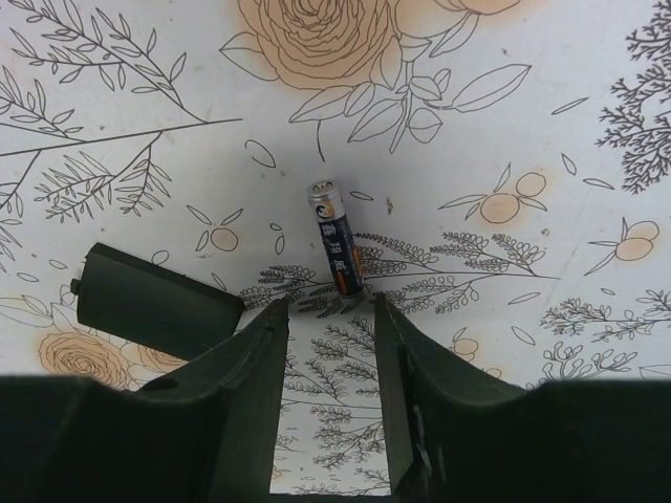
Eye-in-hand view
**i need the depth for the spot at (x=266, y=211)
A. 0.131 metres
B. 0.072 metres**
A.

**What's the range from the camera to the spot at (x=509, y=346)?
A. 0.158 metres
B. 0.673 metres
C. 0.415 metres
D. 0.256 metres**
A.

**0.2 metres: is the spot at (x=39, y=52) farther than that from the camera?
A. Yes
B. No**
B.

**Compute the norm of the vector from the spot at (x=436, y=53) to the spot at (x=590, y=97).
A. 0.021 metres
B. 0.043 metres**
B.

**How far away from the viewer does the spot at (x=340, y=321) sit?
A. 0.069 metres
B. 0.104 metres
C. 0.156 metres**
C.

**How far from the camera would you say the spot at (x=436, y=53) is?
A. 0.071 metres
B. 0.104 metres**
B.

**Depth reading at the spot at (x=590, y=97)?
A. 0.107 metres
B. 0.056 metres**
A.

**what is distance of the spot at (x=170, y=16) to the camera
A. 0.102 metres
B. 0.156 metres**
A.

